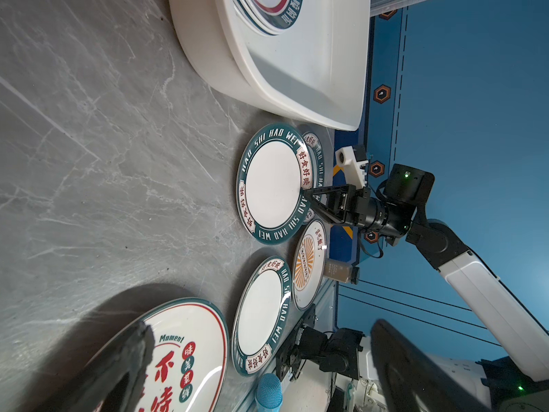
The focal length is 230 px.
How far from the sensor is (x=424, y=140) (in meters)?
0.642

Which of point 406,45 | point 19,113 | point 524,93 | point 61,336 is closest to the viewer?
point 19,113

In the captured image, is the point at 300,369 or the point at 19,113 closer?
the point at 19,113

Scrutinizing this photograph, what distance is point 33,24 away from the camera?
133 mm

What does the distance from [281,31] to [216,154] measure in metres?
0.170

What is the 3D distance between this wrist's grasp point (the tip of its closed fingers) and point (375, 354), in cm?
4.8

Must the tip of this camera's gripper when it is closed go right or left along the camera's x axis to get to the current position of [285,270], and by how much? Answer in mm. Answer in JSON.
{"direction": "right", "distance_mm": 27}

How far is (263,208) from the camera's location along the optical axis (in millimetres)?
368

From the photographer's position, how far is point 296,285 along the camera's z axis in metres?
0.525

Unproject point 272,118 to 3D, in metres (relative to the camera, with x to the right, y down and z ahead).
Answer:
(-0.004, -0.136, 0.382)

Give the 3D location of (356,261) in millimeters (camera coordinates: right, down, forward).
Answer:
(271, 171, 791)

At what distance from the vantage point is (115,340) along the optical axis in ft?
0.245

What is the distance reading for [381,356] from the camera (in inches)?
3.67

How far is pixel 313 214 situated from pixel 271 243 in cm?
19.1

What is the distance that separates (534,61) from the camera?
20.50 inches

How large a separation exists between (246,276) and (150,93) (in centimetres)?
26.7

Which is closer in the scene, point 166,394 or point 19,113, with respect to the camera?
point 19,113

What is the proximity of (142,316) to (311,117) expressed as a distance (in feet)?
0.862

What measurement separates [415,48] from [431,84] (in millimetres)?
97

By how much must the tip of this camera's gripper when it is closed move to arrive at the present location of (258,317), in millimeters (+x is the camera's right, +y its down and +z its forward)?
(-22, 131, 306)

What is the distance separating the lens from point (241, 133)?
0.315 metres

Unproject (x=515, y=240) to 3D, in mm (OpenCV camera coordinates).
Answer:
(577, 78, 593)

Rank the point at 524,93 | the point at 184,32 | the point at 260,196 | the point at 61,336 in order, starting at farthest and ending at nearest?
the point at 524,93 > the point at 260,196 > the point at 184,32 > the point at 61,336

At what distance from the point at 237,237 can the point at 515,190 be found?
0.668 m

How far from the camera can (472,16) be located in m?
0.550

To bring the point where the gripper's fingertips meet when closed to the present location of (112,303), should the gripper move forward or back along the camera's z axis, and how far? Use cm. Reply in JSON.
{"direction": "forward", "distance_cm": 9.7}

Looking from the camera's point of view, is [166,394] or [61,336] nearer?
[61,336]
